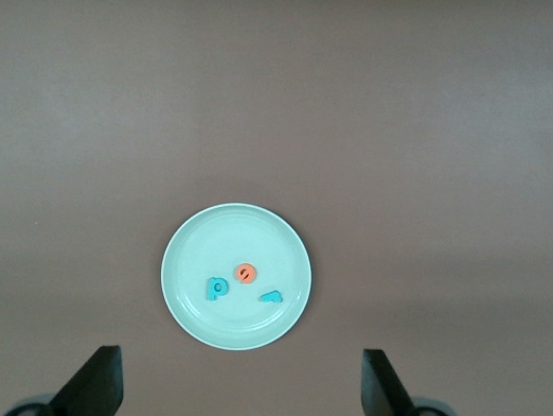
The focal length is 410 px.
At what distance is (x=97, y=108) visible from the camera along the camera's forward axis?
548mm

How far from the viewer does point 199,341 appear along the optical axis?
1.890 feet

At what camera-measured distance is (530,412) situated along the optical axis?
0.578 metres

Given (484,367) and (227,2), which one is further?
(484,367)

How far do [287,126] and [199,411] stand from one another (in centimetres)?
42.1

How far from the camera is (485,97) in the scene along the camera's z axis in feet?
1.774

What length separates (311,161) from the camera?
0.551m

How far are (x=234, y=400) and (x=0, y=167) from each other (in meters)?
0.462

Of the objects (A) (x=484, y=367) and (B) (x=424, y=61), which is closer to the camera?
(B) (x=424, y=61)

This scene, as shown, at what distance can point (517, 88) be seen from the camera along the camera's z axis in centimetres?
54.0

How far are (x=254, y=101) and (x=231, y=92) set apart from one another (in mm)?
33

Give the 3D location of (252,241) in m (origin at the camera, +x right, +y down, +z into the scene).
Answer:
(-0.032, 0.045, 0.554)

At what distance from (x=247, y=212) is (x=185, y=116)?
0.153 meters

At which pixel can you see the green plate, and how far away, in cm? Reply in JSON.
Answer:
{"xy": [237, 232], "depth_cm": 55.3}

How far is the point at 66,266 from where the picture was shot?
0.569 m

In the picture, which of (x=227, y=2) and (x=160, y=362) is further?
(x=160, y=362)

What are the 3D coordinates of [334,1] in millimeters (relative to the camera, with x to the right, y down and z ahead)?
(75, -269, 532)

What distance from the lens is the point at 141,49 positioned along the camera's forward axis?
0.540 meters
